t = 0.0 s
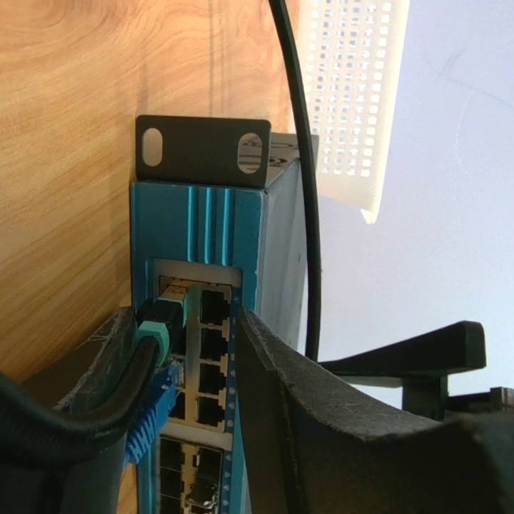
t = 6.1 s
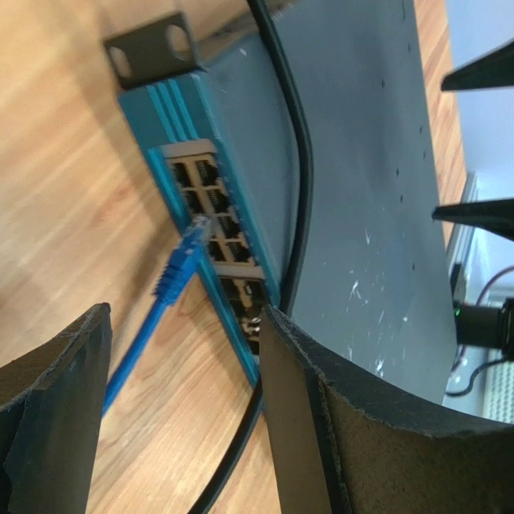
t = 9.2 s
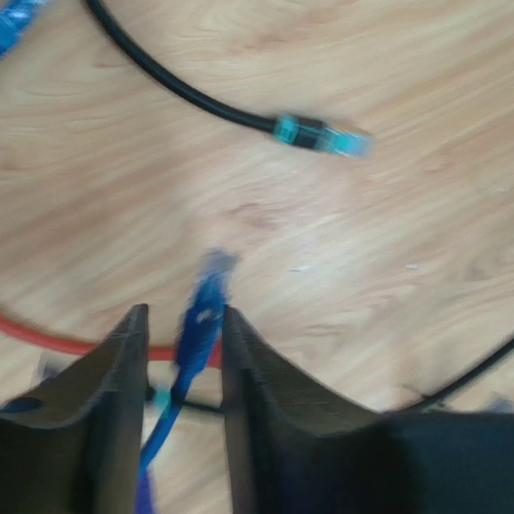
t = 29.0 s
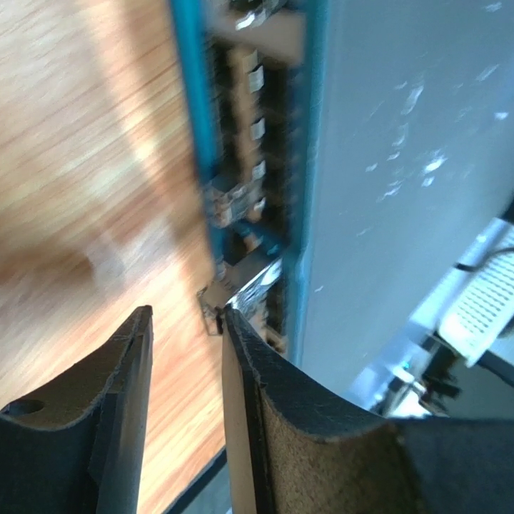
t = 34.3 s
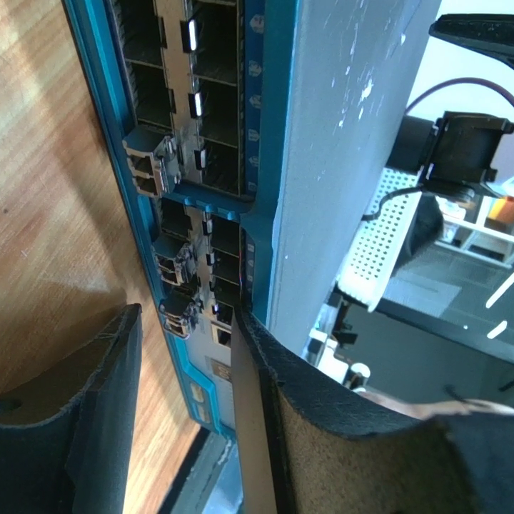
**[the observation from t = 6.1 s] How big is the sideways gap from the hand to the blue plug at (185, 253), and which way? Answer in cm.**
Left: 0.1 cm.

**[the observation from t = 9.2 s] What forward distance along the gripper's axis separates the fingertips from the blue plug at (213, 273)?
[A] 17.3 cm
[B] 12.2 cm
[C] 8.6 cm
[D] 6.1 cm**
D

